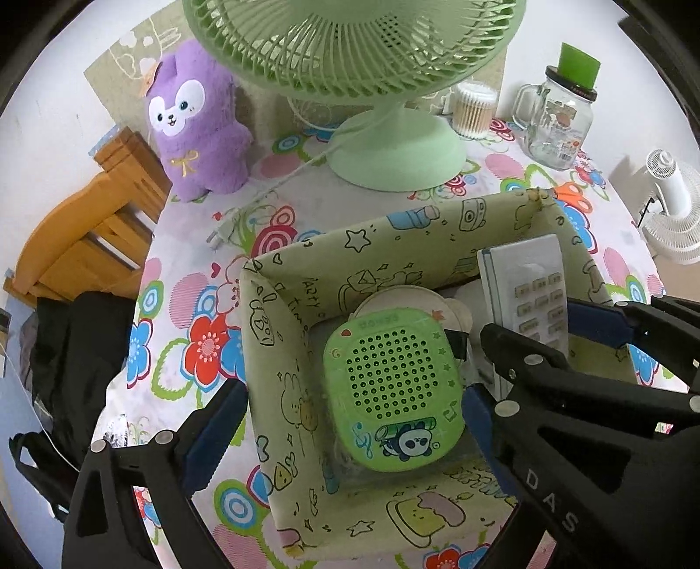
> Could you check if the point at (575, 344) is closer to the camera than 6 centimetres?
No.
> Could you check if the point at (477, 374) is closer to the camera than 21 centimetres?
Yes.
> Could you check if the point at (339, 399) is closer to the camera than 6 centimetres?
No.
